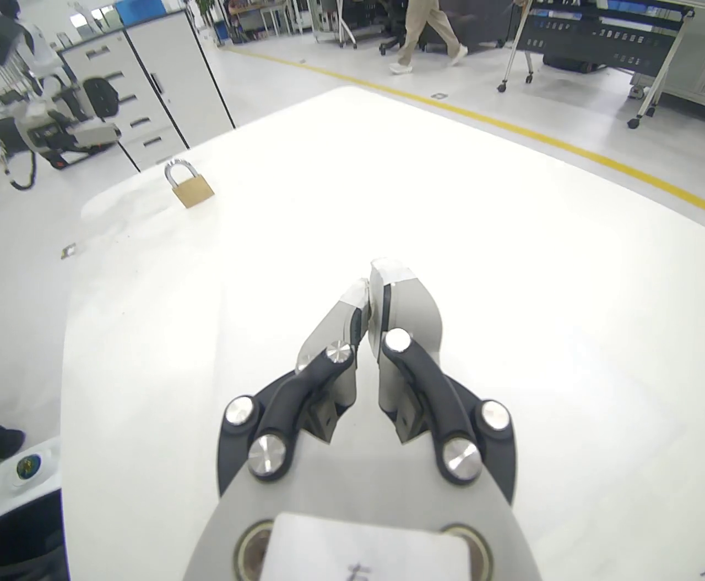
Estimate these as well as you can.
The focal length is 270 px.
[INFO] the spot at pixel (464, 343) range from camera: 195 mm
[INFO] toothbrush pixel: not visible
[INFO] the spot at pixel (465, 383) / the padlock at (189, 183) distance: 419 mm
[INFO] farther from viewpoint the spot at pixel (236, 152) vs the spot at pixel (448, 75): the spot at pixel (448, 75)
